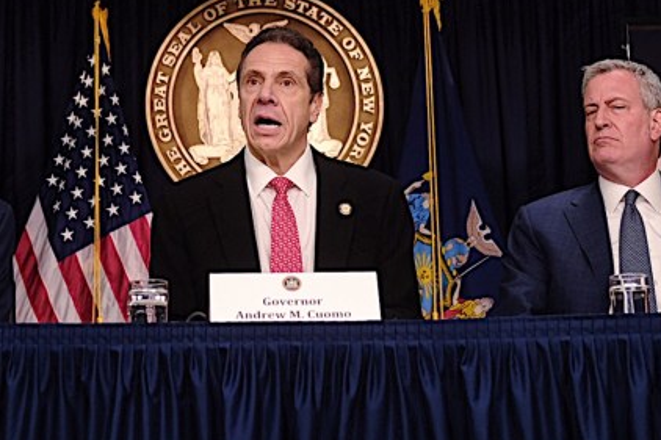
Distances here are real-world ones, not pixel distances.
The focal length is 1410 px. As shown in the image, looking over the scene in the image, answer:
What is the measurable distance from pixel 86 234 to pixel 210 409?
2.77 m

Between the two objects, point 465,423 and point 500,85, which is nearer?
point 465,423

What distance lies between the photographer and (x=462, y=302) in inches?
221

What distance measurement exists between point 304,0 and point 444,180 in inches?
39.7

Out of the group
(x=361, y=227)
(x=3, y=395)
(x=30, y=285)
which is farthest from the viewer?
(x=30, y=285)

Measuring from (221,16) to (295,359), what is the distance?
3381 millimetres

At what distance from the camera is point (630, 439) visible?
2.71 meters

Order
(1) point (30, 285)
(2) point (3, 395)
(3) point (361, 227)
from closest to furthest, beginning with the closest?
(2) point (3, 395), (3) point (361, 227), (1) point (30, 285)

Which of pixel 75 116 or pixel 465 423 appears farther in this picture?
pixel 75 116

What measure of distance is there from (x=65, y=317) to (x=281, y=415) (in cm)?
271

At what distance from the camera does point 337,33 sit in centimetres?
594

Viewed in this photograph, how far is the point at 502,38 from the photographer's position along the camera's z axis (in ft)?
19.7

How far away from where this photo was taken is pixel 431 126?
5.63 meters

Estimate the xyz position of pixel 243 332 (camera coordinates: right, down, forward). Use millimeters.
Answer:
(-171, 222, 2770)

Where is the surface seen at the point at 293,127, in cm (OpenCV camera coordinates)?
(-11, -27, 409)

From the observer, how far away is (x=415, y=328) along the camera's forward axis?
2.80 meters

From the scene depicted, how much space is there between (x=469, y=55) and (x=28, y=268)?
2.05 meters

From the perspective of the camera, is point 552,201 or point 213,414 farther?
point 552,201

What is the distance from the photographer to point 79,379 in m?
2.72

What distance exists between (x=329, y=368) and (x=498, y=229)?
10.1ft

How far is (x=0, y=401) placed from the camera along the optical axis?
269 centimetres

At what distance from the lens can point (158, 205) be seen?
13.1ft

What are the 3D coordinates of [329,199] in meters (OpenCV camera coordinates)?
(0.00, -0.06, 4.07)
